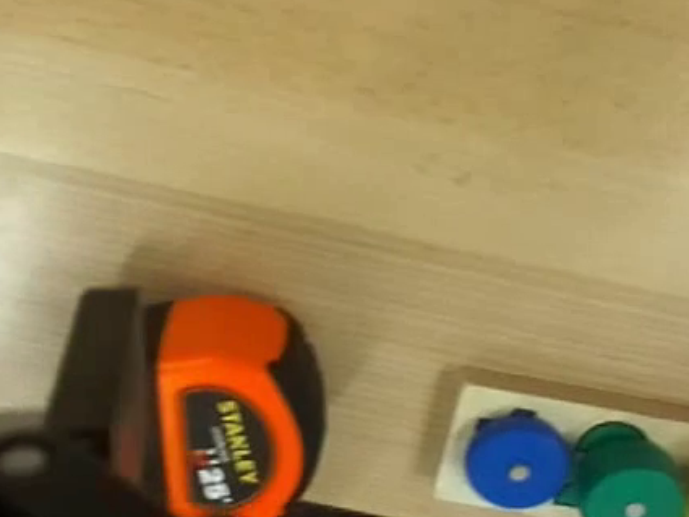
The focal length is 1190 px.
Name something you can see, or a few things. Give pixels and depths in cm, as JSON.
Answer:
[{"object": "tape measure", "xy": [231, 412], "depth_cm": 37.9}]

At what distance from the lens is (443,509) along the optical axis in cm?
45.6

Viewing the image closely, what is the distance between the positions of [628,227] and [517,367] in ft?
0.21

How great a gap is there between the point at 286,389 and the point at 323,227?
0.06 m

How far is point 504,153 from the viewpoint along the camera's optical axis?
0.39 m

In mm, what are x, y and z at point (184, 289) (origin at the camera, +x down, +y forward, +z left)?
(11, 412, 56)

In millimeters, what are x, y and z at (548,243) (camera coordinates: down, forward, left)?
(-5, 401, -68)

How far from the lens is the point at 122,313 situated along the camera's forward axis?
0.475 feet

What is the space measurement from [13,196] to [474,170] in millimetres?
155

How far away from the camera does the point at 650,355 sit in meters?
0.42

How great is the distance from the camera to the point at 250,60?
37.8cm

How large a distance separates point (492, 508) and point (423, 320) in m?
0.09

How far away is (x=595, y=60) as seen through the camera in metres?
0.38

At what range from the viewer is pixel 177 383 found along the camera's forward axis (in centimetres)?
37.7

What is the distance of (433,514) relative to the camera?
0.46 metres
